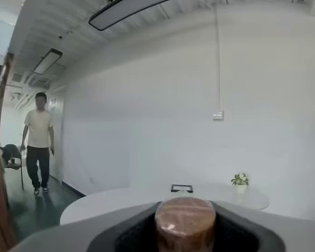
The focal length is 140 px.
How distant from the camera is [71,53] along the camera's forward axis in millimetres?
2511

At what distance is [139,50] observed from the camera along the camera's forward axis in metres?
1.756

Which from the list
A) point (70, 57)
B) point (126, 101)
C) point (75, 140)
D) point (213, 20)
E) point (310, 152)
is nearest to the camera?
point (310, 152)

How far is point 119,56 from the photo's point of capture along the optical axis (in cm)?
197.3

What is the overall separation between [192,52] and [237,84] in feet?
1.973

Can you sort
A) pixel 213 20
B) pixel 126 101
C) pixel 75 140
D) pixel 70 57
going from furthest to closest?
pixel 70 57, pixel 75 140, pixel 126 101, pixel 213 20

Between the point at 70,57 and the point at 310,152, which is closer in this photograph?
the point at 310,152

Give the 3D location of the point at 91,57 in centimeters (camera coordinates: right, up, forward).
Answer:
(-125.8, 126.5, 243.6)

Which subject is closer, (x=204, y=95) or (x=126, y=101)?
(x=204, y=95)

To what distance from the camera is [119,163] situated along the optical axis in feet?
5.634

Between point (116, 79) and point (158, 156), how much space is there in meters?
1.238

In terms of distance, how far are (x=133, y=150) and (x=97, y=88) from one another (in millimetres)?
1256

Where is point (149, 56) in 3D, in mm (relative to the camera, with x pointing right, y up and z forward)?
(-122, 863, 1645)

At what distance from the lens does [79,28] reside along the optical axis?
1816mm

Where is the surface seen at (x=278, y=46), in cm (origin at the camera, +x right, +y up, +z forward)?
(105.1, 76.8, 86.0)

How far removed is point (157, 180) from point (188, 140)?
539 mm

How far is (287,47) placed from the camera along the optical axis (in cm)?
81.7

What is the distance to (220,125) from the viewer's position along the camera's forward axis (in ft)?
3.605

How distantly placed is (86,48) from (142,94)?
1.765 meters

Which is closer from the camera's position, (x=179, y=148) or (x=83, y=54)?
(x=179, y=148)

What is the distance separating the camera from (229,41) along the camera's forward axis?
3.686ft

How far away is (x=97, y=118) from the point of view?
6.763 ft

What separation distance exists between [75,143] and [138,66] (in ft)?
5.774
